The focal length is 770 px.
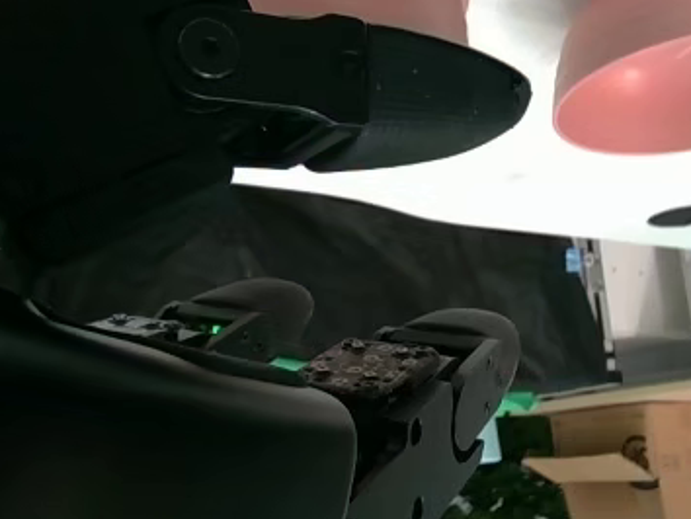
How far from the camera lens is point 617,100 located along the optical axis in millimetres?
370

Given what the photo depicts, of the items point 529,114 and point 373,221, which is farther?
point 373,221

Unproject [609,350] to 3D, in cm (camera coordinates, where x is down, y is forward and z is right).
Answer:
(11.5, 97.2, 33.6)

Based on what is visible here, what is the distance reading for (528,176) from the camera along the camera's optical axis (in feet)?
1.853

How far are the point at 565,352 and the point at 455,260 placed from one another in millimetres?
186

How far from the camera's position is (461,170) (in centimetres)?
55.6

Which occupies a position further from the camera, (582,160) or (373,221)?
(373,221)

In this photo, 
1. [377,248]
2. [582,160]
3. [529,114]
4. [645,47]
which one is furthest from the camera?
[377,248]

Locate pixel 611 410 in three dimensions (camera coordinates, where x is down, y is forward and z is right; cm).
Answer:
(33.5, 169.8, 59.0)

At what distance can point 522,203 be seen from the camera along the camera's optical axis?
24.47 inches

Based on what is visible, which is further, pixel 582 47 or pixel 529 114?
pixel 529 114

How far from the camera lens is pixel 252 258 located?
812 millimetres

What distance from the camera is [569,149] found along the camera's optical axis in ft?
1.709

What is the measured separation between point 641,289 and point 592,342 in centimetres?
68.1

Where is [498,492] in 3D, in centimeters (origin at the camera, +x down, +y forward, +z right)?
(91.2, 303.5, 60.1)

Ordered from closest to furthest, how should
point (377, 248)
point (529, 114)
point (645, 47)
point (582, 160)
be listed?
point (645, 47)
point (529, 114)
point (582, 160)
point (377, 248)

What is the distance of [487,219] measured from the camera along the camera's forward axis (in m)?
0.657

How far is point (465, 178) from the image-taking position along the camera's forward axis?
0.569 metres

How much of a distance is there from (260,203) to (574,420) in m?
1.229

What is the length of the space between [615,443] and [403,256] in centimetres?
105.2

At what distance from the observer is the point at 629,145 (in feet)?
1.227

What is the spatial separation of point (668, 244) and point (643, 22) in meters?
0.454

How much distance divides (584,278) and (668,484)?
84.4cm
